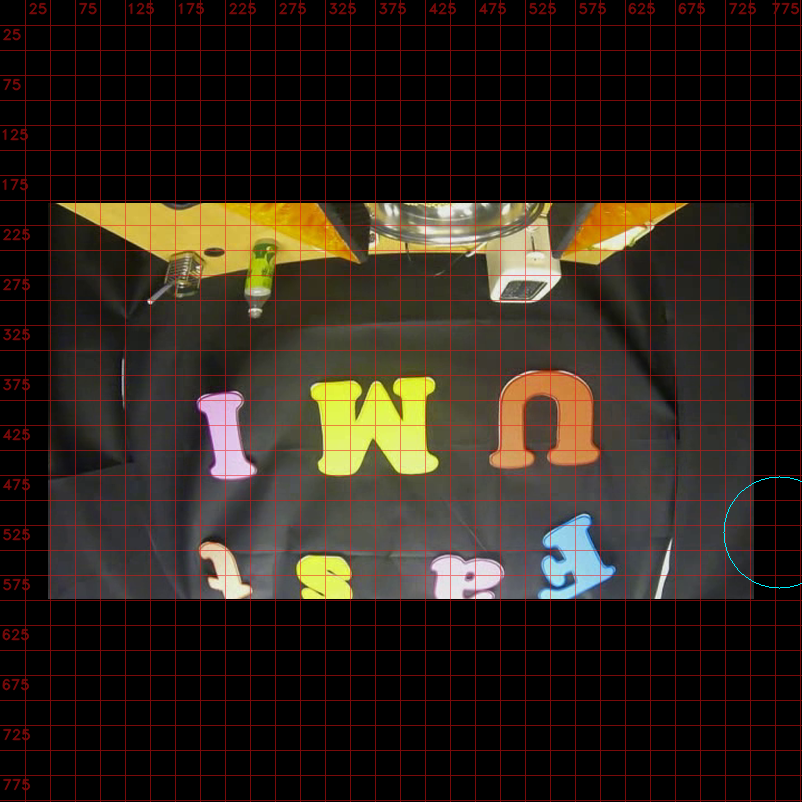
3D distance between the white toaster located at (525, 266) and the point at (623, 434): 64 centimeters.
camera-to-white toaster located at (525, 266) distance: 60 centimeters.
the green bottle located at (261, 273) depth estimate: 66 centimeters.
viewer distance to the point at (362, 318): 95 centimeters.
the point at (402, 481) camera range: 96 centimeters.
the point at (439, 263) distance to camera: 93 centimeters.
